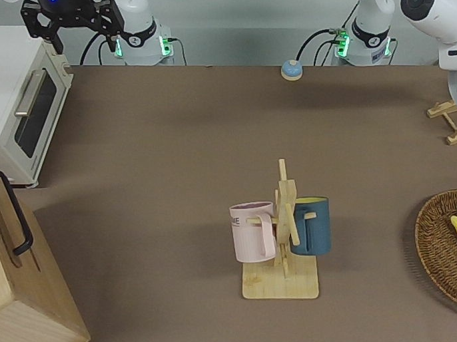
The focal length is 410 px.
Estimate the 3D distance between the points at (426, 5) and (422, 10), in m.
0.010
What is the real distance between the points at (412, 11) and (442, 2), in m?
0.050
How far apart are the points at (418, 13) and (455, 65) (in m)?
0.160
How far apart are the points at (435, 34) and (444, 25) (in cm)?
2.8
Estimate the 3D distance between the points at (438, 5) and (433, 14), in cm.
1.7
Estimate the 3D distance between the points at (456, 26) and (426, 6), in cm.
8.2
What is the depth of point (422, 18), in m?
0.738
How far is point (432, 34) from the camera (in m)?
0.778
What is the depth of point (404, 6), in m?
0.759
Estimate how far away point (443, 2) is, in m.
0.719
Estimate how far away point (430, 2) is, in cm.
71.8
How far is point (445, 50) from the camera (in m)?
0.836
